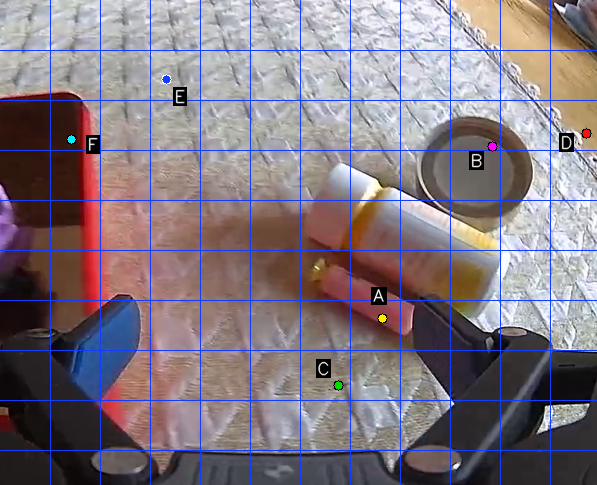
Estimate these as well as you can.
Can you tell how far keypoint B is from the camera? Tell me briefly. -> Close to 0.328 m.
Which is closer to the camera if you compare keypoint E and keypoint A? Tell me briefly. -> Keypoint A.
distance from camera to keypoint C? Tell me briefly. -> 0.251 m or so.
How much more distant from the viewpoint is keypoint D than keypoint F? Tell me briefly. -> Just about 0.160 m.
